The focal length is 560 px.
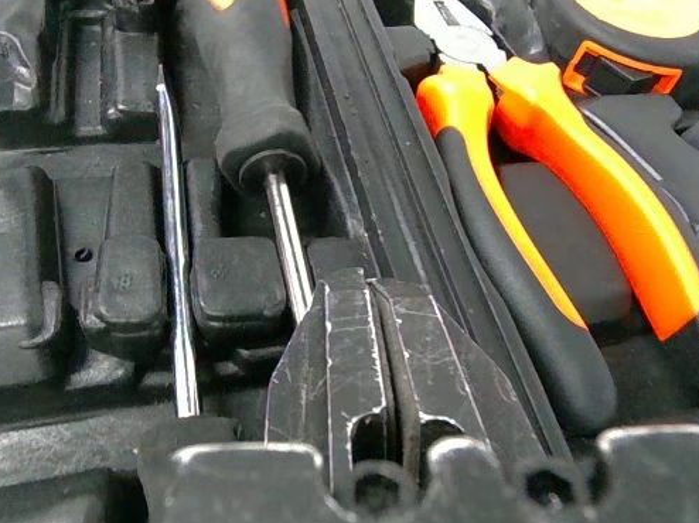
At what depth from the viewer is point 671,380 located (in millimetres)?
116

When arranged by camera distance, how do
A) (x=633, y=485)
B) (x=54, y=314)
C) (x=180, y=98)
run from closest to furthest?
(x=633, y=485), (x=54, y=314), (x=180, y=98)

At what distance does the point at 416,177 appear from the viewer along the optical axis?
0.125 m

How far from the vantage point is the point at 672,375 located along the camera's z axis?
11.7 cm

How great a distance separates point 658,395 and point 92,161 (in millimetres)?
140

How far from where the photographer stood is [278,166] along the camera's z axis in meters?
0.118

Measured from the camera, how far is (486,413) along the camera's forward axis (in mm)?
63

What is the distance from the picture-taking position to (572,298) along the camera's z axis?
12.4cm

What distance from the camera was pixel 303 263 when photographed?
0.363 feet

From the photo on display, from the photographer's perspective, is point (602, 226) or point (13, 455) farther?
point (602, 226)

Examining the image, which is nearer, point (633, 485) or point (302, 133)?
point (633, 485)

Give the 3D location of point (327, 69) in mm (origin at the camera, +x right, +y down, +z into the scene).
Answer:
(-5, -48, 141)

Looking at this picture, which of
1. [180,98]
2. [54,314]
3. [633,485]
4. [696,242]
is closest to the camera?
[633,485]

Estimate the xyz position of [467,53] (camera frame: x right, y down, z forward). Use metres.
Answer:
(0.034, -0.059, 0.161)

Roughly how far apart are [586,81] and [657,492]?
0.152 meters

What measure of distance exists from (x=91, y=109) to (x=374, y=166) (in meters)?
0.079

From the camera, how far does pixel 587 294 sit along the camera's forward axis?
0.125 meters

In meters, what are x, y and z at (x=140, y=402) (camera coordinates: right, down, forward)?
(-0.041, 0.028, 0.108)

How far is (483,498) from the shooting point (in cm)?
4.7

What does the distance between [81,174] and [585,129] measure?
12.6 centimetres

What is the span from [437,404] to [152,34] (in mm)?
141

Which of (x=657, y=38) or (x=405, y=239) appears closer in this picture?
(x=405, y=239)

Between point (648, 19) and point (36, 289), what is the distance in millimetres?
180
